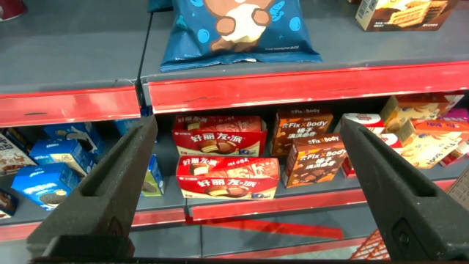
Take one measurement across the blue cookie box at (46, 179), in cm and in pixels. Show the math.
Real size ≈ 10.4 cm
Edges: (33, 200), (57, 163)
Size in the image = sqrt((57 - 33)^2 + (200 - 163)^2) = 44 px
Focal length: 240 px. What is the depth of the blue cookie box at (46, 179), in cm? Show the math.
Depth = focal length * real size / size in the image = 240 * 10.4 / 44 = 56.7 cm
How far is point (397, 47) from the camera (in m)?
0.373
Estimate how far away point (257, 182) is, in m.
0.657
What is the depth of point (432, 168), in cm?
78.7
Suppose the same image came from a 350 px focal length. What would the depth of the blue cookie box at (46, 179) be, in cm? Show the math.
Depth = focal length * real size / size in the image = 350 * 10.4 / 44 = 82.7 cm
